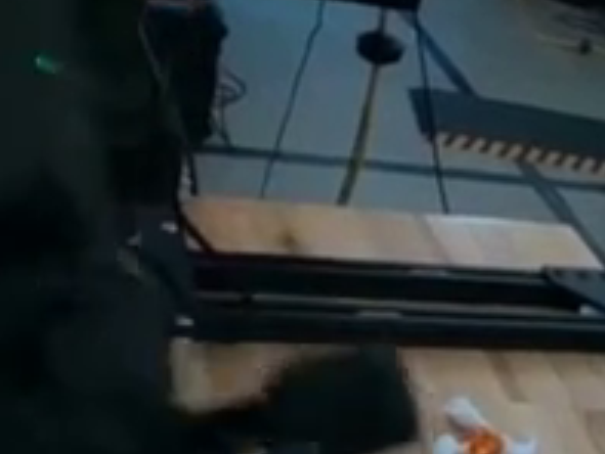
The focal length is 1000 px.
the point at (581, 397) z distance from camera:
62.6 cm
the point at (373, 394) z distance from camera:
26.7 cm
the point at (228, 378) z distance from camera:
58.3 cm
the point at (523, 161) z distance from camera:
299.0 cm
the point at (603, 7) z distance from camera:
473.9 cm
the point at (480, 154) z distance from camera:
305.7 cm
